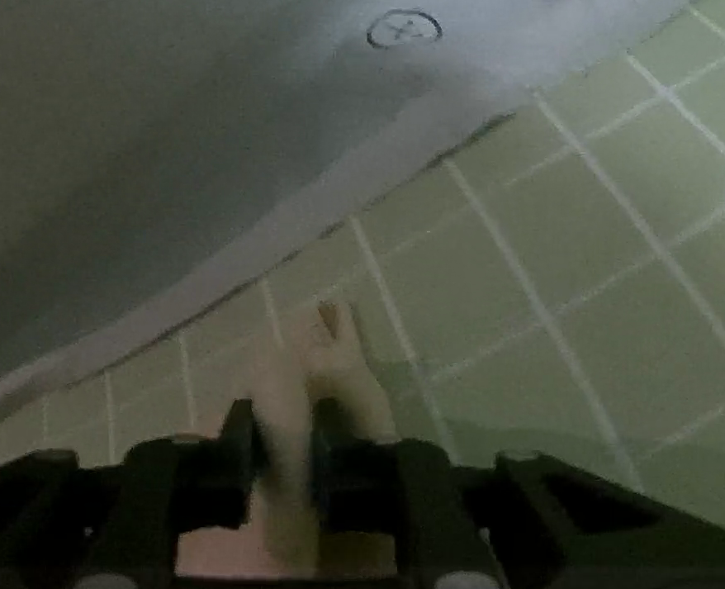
Could you estimate how far the spot at (400, 453) is from the camera? Answer: Approximately 9.3 centimetres
Please verify whether the lens is less than 40 centimetres from the spot at (374, 310). Answer: Yes
What depth would a depth sensor at the camera report for the spot at (398, 295)? Answer: Approximately 17.1 centimetres
Which of the spot at (150, 298) and the spot at (492, 440) is the camera farther from? Answer: The spot at (150, 298)
Tell me the distance from the camera to the spot at (356, 283). Answer: Approximately 18.0 centimetres
i need the depth for the spot at (509, 340) Answer: Approximately 14.9 centimetres
Taking depth into account, what's the distance between the spot at (150, 298) and the spot at (374, 310)? Answer: Approximately 9.4 centimetres
The spot at (492, 440) and the spot at (356, 283): distance? Answer: Approximately 6.5 centimetres
